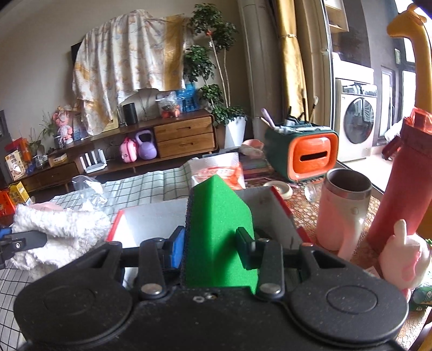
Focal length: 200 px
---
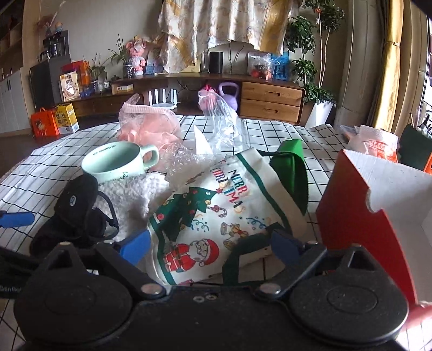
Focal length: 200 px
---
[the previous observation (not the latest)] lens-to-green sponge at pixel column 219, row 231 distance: 0.14 m
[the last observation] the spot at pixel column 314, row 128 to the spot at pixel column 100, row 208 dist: 0.61 m
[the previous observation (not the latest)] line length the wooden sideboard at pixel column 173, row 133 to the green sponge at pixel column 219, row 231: 1.58 m
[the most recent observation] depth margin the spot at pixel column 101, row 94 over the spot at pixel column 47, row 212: 1.31 m
